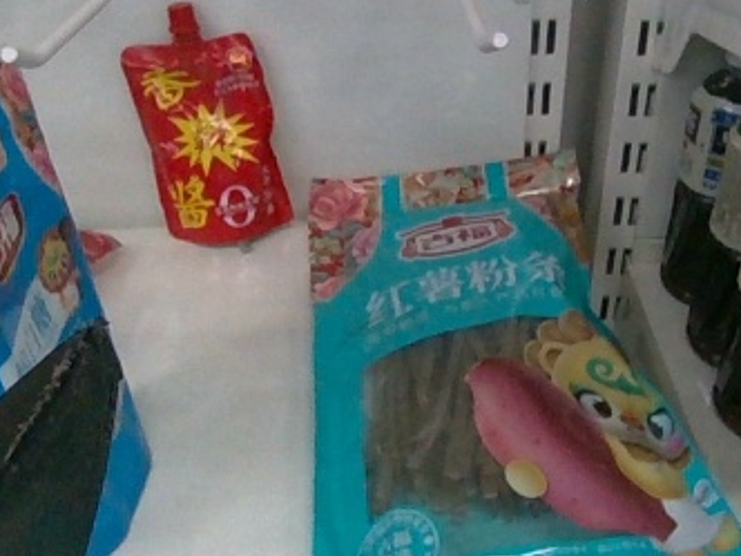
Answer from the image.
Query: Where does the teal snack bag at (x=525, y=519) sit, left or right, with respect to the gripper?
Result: Right
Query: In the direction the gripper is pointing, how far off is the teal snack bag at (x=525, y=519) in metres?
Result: Roughly 0.192 meters
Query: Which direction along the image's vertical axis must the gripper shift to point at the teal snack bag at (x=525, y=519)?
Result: Down
